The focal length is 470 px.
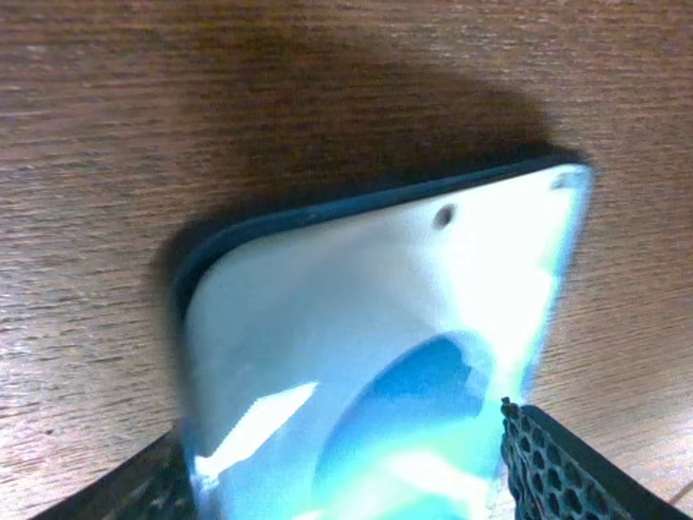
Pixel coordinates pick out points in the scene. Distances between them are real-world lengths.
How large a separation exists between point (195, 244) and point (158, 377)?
31 mm

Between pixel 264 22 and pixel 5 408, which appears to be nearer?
pixel 264 22

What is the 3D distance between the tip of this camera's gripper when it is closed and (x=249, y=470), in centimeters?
2.7

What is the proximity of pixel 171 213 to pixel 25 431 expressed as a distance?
55 millimetres

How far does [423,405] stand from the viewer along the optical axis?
0.323ft

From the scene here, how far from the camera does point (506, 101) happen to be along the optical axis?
0.269ft

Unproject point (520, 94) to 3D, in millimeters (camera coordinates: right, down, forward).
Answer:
(31, -30, 82)

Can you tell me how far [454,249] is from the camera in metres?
0.083

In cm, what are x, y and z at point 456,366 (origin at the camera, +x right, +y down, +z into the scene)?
(2.3, 2.2, 9.7)

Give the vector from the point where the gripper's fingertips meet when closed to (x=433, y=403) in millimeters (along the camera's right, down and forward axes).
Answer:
(12, -3, 4)

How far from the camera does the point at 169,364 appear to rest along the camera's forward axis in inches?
3.73

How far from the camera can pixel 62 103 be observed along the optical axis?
69 mm

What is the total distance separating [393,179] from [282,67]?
2.7cm

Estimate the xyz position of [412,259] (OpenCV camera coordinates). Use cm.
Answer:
(1.2, 0.0, 8.2)

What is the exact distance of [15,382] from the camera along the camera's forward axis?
89 mm

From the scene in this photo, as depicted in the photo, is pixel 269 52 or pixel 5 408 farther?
pixel 5 408

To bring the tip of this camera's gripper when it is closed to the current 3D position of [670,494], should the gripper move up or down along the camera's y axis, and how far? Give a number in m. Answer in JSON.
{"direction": "down", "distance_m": 0.062}

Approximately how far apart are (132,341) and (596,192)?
0.322 ft

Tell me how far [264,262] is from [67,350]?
0.043 metres

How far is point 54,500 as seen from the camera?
0.106 m

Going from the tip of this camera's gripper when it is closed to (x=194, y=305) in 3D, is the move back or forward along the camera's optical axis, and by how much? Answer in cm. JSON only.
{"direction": "back", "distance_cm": 1.8}

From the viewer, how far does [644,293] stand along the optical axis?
0.115 metres

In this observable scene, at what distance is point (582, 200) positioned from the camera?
9.4 centimetres

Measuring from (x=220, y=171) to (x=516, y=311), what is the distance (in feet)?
0.209
